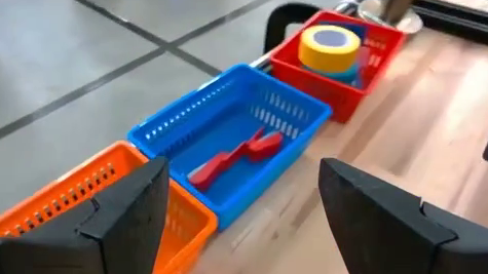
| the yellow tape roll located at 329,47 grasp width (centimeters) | 6 |
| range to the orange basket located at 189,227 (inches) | 10 |
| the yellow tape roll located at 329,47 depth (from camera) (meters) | 0.35 |
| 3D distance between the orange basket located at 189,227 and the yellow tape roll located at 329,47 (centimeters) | 23 |
